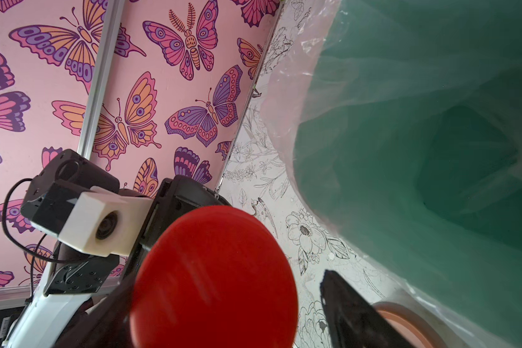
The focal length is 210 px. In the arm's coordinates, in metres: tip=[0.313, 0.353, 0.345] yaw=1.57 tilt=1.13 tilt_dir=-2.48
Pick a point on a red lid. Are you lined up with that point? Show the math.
Red lid: pixel (216, 282)
Going straight down, the gripper lands at: (430, 257)
Offset right in the image: about 0.012 m, ignoring height (the point only appears left of the landing spot because of the viewpoint)
Offset up in the image: about 0.004 m
Image right, in the arm's axes = (cos(yaw), sin(yaw)) = (cos(1.57), sin(1.57)) = (0.001, 1.000)
Image up, in the arm's axes = (-sin(yaw), cos(yaw)) = (-1.000, 0.001)
Move = offset right * image right + offset up * image up = 0.012 * (0.001, 1.000) + 0.004 * (-1.000, 0.001) = (-0.004, 0.012) m
New position = tip + move = (0.313, 0.353) + (-0.004, 0.012) = (0.309, 0.365) m
Distance to move = sqrt((-0.004)^2 + 0.012^2) = 0.013 m
Lined up (within 0.02 m)? 0.013 < 0.02, so yes
